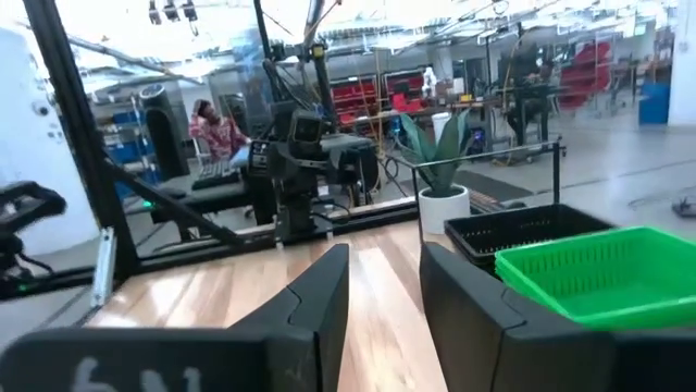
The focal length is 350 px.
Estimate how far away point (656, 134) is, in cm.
439.2
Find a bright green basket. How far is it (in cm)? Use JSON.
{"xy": [612, 277], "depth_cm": 34.1}
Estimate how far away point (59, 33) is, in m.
0.605
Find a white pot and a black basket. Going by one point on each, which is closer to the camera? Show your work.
White pot: pixel (440, 208), depth: about 67.9 cm
Black basket: pixel (482, 234), depth: about 44.5 cm
Compare the depths: 44.5 < 67.9
Answer: black basket
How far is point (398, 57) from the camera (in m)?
4.057
